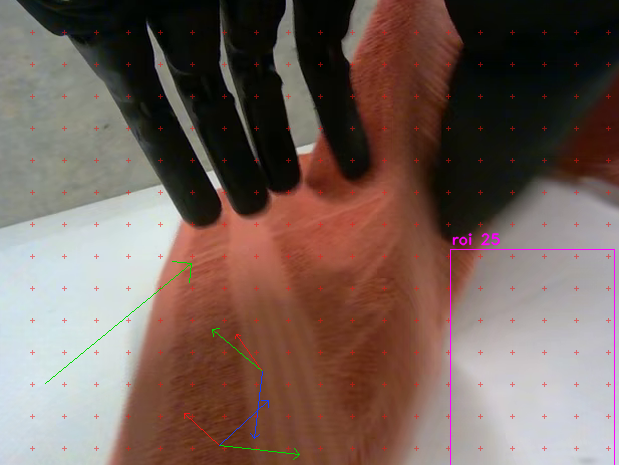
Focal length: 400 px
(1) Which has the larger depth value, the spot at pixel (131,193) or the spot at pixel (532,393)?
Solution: the spot at pixel (131,193)
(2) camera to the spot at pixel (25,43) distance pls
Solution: 50.5 centimeters
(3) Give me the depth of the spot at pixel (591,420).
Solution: 18.2 centimeters
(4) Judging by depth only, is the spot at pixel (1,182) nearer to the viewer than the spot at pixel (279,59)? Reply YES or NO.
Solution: YES
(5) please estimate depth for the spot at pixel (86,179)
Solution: 57.2 centimeters
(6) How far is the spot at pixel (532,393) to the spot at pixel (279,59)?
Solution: 58.0 centimeters
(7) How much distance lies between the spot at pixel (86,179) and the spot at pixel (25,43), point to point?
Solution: 18.2 centimeters
